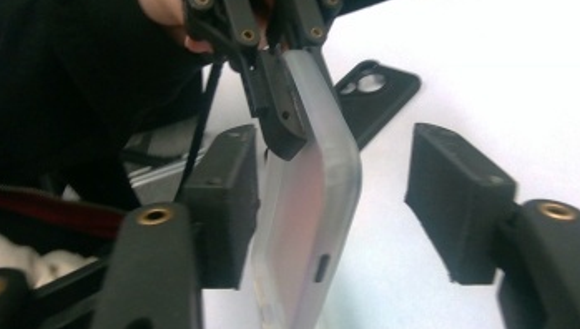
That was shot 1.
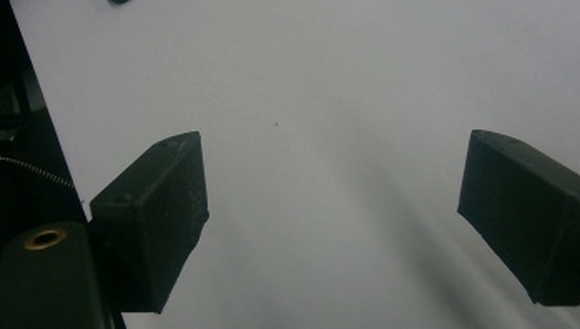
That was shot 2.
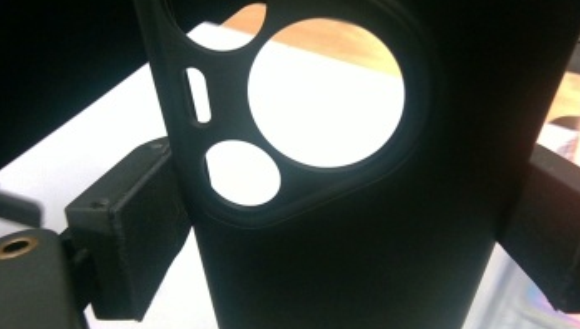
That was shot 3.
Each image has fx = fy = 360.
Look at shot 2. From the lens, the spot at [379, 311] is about 138 mm away.
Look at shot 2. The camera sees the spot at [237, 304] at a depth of 158 mm.
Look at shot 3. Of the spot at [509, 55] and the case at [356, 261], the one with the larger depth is the case at [356, 261].
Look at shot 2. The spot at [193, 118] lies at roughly 204 mm from the camera.
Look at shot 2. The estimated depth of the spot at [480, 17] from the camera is 170 mm.
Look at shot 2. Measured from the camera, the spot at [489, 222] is 91 mm away.
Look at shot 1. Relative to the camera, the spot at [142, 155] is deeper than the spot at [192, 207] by 1372 mm.
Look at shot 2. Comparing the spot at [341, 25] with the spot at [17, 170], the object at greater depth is the spot at [17, 170].
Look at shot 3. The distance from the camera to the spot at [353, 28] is 529 mm.
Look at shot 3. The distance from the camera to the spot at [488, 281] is 249 mm.
